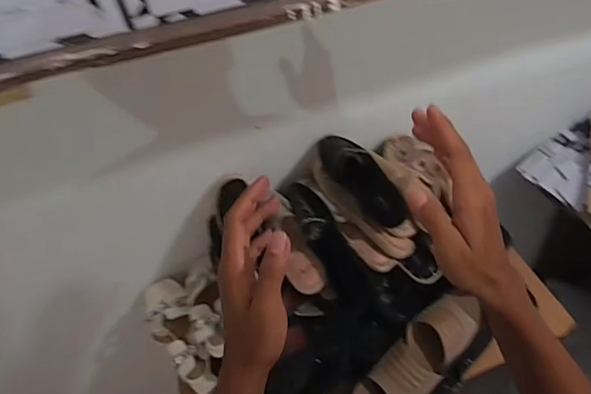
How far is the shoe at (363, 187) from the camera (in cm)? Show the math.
Edges: (322, 138), (404, 222)
True span across the line of sight: about 22.1 cm
Apparent span = sqrt((404 - 322)^2 + (222 - 138)^2) = 117 px
Focal length: about 460 px
Distance from the camera = focal length * true span / apparent span = 460 * 22.1 / 117 = 86.9 cm
